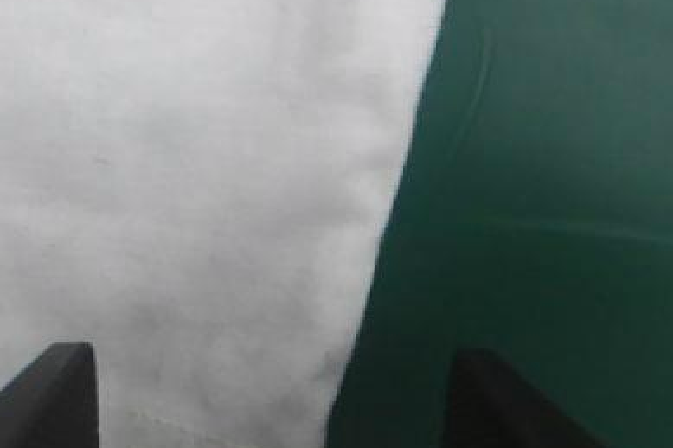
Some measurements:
What is the depth gap between the gripper fingertips and the white cloth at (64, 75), along the approach direction only? I need it in cm. Say it as you would aloud. Three centimetres
What's the planar correction from the current tool axis to the white cloth? I need it in cm. Say it as you would aloud. Left: three centimetres and up: four centimetres
